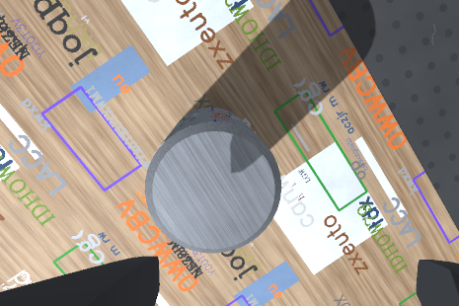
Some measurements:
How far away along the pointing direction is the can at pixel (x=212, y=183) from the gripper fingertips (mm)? Close to 44 mm.
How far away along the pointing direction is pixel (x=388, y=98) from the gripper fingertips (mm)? Close to 184 mm.
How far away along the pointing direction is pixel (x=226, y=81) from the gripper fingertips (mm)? Close to 165 mm.
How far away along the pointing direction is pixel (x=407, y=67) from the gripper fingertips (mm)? Close to 185 mm.
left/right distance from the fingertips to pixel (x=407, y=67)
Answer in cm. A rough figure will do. That's 11 cm to the right.
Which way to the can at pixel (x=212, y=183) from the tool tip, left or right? Easy: left.
